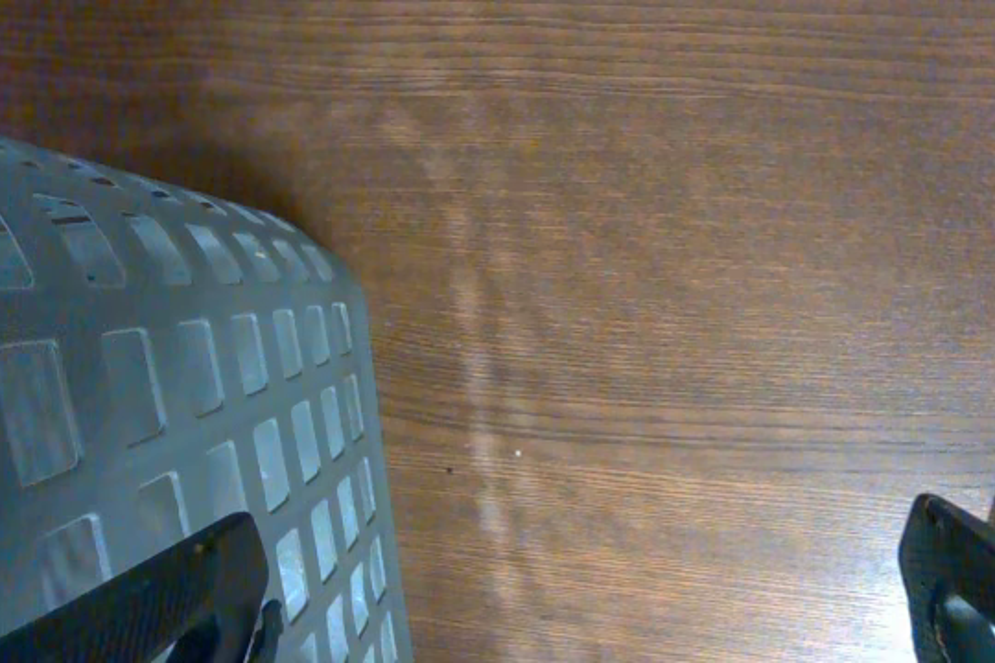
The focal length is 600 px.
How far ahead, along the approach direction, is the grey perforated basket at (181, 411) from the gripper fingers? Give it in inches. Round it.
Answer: Around 2 in
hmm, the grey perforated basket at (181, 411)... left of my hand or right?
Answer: Left
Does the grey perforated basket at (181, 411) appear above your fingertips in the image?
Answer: Yes
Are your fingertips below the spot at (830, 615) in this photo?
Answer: No
